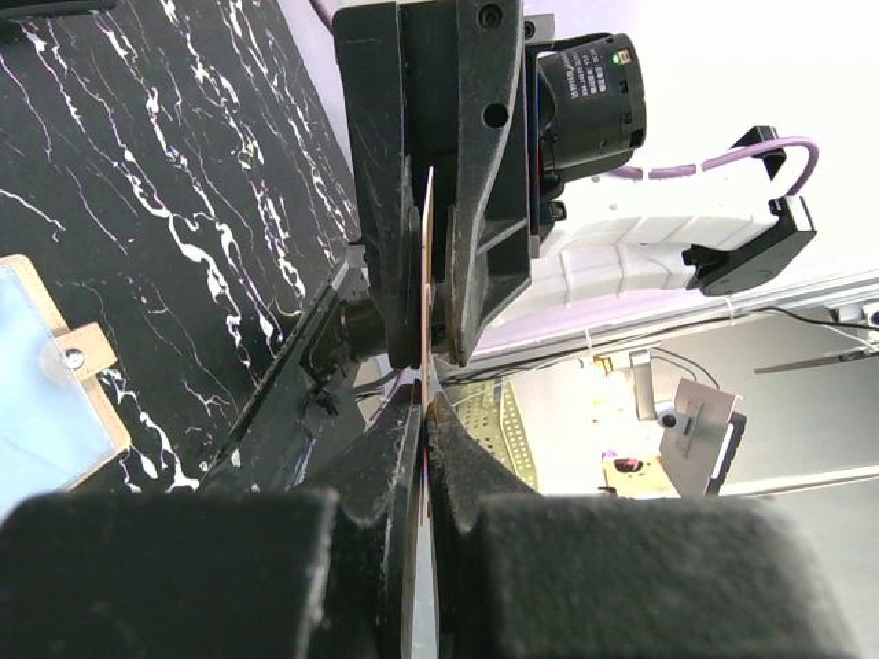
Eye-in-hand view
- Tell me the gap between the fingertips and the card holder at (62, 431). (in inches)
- Around 7.1 in
